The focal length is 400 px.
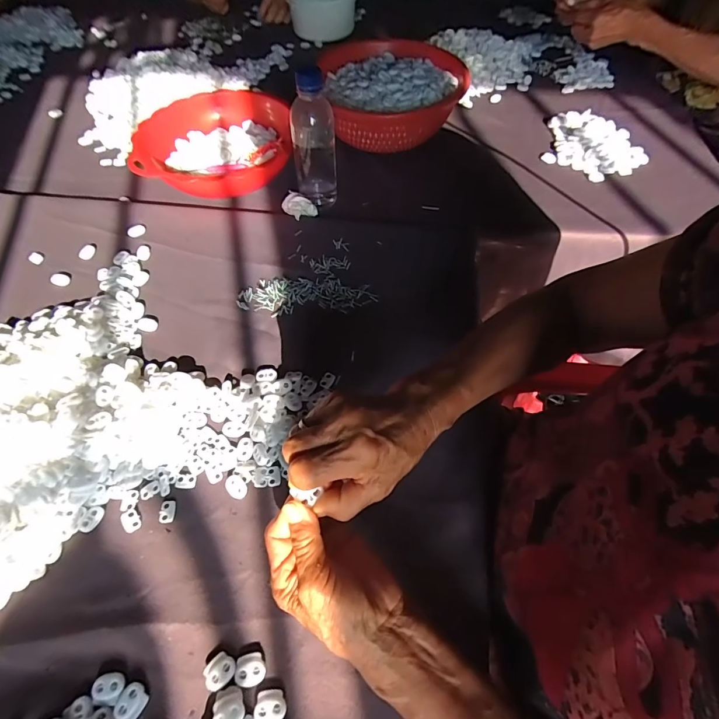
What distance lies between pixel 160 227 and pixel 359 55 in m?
0.47

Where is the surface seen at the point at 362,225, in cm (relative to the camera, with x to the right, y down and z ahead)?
(0.4, -19.1, 57.1)

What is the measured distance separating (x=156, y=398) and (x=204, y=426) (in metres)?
0.06

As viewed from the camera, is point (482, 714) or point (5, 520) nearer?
point (482, 714)

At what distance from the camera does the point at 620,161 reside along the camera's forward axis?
0.65 m

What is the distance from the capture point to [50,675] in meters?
0.30

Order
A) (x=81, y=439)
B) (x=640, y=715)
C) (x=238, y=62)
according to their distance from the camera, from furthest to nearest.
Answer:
(x=238, y=62), (x=81, y=439), (x=640, y=715)

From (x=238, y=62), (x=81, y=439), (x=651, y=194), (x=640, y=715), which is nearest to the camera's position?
(x=640, y=715)

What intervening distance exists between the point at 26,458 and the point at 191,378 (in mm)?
153

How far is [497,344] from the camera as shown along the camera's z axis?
0.34 metres

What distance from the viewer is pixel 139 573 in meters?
0.34

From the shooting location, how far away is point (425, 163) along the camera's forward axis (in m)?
0.65

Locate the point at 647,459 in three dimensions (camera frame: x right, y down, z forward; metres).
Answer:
(0.151, 0.052, 0.210)

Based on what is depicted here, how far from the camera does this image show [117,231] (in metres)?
0.56

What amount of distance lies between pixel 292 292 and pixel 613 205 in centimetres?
49.3

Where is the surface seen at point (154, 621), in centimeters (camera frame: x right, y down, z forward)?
(-16.2, 20.7, 31.6)

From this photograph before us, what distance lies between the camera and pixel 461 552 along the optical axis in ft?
1.11

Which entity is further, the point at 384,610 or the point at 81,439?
the point at 81,439

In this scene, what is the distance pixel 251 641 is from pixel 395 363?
27.9 cm

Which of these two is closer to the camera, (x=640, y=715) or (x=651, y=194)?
(x=640, y=715)

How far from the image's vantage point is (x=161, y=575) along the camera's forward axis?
334 millimetres

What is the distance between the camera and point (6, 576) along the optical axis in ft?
1.07

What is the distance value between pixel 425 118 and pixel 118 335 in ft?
1.69
